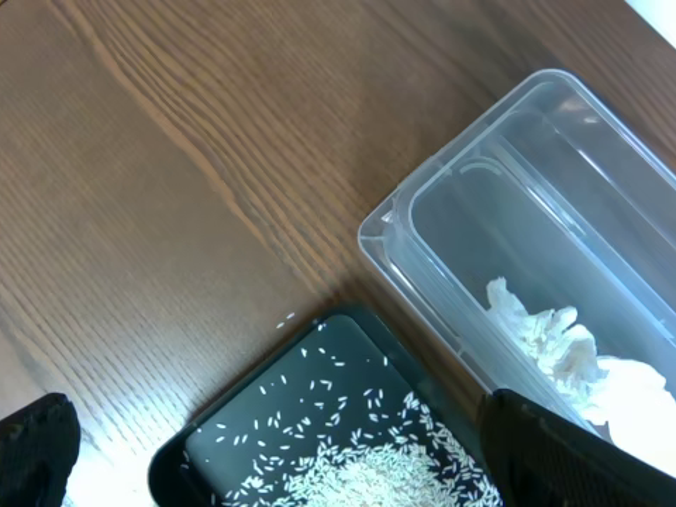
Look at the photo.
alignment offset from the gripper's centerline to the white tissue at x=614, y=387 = right: 22cm, down: 14cm
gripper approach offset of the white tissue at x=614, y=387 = 16cm
